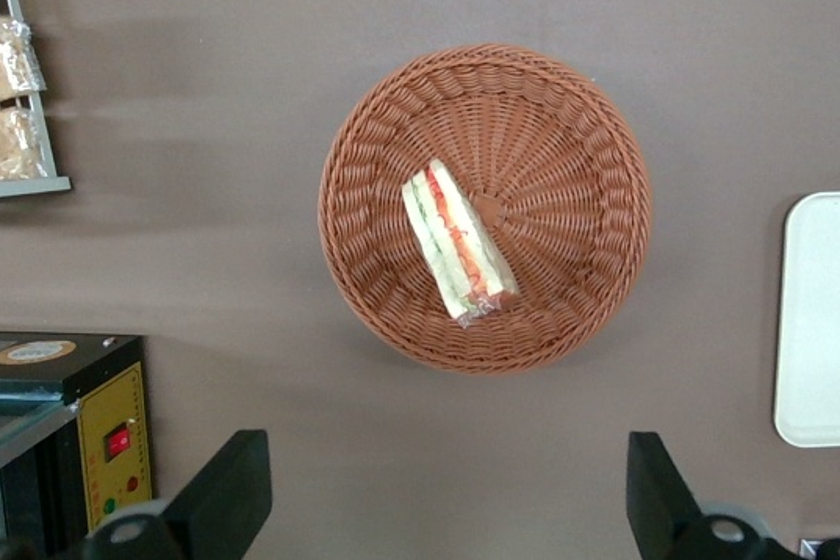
Input: In the image, to move the basket at column 571, row 161 to the sandwich at column 459, row 246, is the direction down or up?
Output: Down
Input: Is the basket at column 571, row 161 too wide for fingers limited to a 19 cm opening?
Output: Yes
Input: left or right: which way should the basket at column 571, row 161 move to be centred horizontally in the shot?
Output: Left
